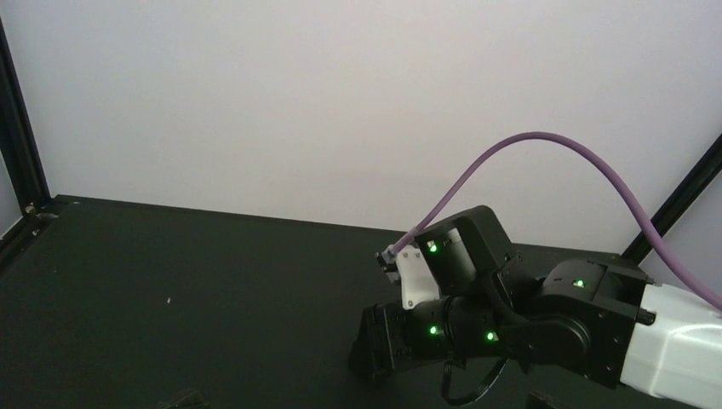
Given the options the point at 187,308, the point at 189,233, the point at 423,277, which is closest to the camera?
the point at 423,277

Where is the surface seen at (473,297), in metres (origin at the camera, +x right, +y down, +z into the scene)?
(0.092, 0.076, 0.311)

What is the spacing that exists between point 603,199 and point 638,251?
0.676 ft

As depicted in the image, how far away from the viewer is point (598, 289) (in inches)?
9.86

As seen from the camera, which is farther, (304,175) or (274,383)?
(304,175)

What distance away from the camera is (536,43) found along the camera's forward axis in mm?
556

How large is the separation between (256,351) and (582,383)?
44.1cm

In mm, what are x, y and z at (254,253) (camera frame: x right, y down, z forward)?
(-169, 71, 568)

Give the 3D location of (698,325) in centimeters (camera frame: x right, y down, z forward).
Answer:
(19.2, 6.8, 21.0)

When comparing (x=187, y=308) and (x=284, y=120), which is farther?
(x=284, y=120)

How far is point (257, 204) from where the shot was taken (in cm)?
65.9

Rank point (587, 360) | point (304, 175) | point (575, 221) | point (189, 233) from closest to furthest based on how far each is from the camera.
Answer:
point (587, 360) < point (189, 233) < point (304, 175) < point (575, 221)

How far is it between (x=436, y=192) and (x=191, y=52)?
457 millimetres

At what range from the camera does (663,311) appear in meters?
0.22

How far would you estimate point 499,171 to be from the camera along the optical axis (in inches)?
27.04

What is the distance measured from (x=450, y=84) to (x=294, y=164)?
11.16 inches

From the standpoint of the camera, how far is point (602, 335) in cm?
23.2

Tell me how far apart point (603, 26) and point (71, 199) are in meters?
0.87

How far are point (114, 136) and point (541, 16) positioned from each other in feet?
2.16

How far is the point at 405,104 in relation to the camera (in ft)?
1.93

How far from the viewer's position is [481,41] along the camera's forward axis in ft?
1.79

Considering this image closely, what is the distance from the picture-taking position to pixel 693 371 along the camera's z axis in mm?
209
